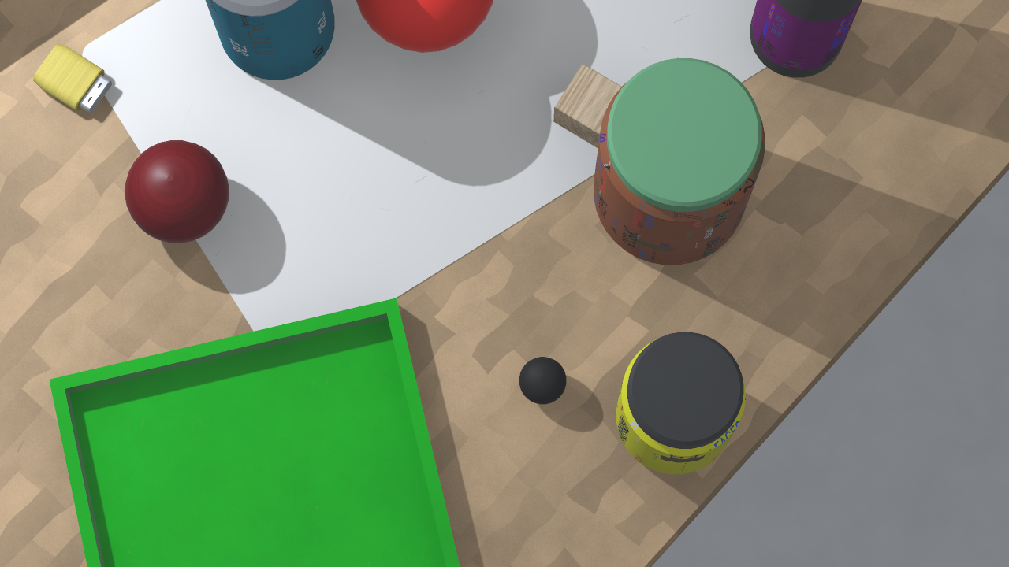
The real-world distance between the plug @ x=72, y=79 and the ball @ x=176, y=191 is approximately 0.1 metres.
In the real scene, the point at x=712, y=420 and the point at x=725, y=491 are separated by 1.0 metres, point to point.
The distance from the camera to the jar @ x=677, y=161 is 1.3 metres.
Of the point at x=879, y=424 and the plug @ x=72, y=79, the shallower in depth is the plug @ x=72, y=79.
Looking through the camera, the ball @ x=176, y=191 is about 1.3 metres away.
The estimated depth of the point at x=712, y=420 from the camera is 1.3 metres.
